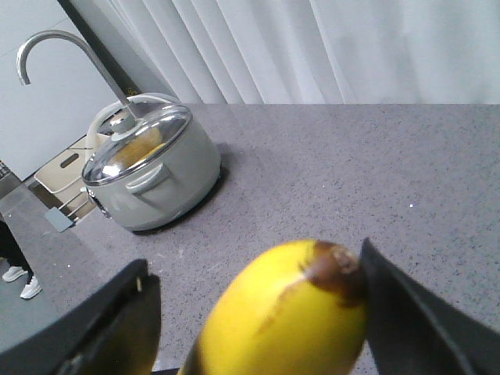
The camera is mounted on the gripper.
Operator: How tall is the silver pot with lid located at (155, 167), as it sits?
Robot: 178 millimeters
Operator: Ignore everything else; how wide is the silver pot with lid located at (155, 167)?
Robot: 232 millimeters
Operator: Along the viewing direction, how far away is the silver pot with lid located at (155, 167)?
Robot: 634 millimeters
